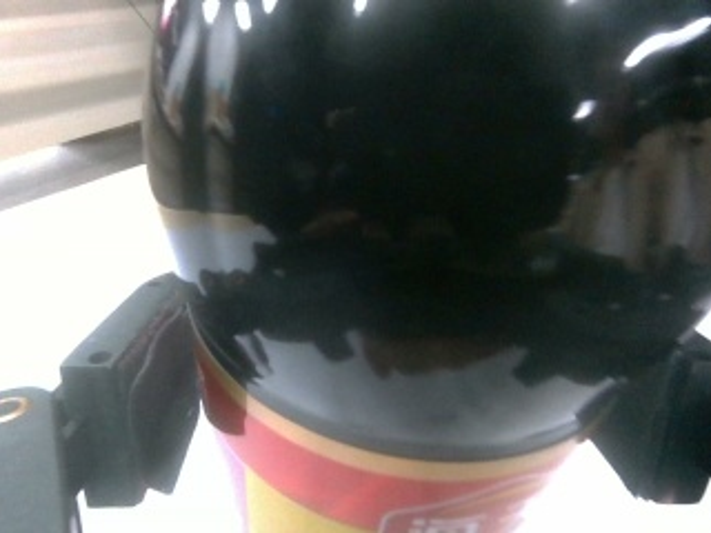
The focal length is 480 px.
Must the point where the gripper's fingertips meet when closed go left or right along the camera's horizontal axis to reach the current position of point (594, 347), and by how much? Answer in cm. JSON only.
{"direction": "right", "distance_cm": 2.1}

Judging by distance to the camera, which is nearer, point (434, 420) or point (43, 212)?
point (434, 420)

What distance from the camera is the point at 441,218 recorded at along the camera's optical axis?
4.2cm

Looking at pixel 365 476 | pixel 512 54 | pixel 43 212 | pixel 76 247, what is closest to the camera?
pixel 512 54

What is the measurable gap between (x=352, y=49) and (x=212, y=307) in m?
0.034

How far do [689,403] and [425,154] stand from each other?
60 millimetres

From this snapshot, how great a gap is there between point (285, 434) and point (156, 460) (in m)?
0.028

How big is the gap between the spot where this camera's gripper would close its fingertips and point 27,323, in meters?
0.199

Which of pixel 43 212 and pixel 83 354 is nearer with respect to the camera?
pixel 83 354

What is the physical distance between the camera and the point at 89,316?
0.233m

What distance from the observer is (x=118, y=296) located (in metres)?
0.248

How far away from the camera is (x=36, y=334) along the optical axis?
22.0 cm

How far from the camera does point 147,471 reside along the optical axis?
7.3 cm

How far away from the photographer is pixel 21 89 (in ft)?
3.881

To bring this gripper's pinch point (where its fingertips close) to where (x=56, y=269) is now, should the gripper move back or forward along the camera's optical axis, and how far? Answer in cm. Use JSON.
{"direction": "forward", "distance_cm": 14.6}

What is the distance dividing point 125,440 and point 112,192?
0.355 meters

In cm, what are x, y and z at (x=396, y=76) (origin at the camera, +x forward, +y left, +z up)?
(3.9, -0.3, 1.5)

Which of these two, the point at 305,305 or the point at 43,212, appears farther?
the point at 43,212

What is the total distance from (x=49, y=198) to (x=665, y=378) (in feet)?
1.318

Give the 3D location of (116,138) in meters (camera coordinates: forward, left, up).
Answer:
(1.900, 0.977, 0.523)

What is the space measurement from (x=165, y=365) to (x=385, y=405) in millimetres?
41

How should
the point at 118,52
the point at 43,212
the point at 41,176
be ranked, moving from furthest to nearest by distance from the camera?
the point at 41,176
the point at 118,52
the point at 43,212

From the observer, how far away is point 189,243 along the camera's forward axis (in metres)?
0.054

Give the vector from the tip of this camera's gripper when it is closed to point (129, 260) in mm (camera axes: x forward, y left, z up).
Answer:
(160, 135, 10)

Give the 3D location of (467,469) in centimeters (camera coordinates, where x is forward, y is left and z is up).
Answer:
(6.1, -1.4, -2.5)

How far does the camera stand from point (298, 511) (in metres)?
0.072

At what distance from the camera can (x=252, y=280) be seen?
0.051 metres
